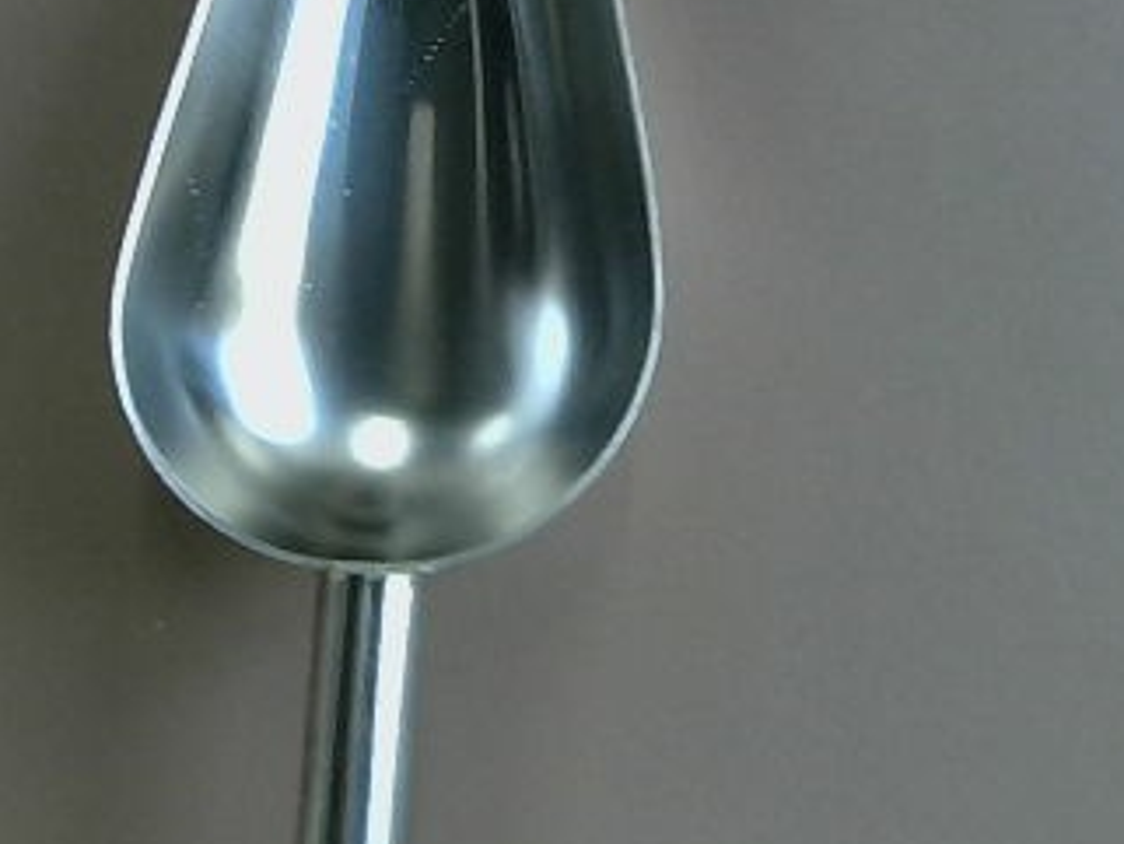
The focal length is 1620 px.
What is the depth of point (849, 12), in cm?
32.3
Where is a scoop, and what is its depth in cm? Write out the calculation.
Location: (390, 292)
Opposite edges: (148, 457), (607, 457)
Size in pixels = 607 - 148 = 459 px
Real size ~ 7.6 cm
Distance = focal length * real size / size in pixels = 1620 * 7.6 / 459 = 26.8 cm
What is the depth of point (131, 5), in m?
0.332
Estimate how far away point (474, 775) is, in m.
0.312
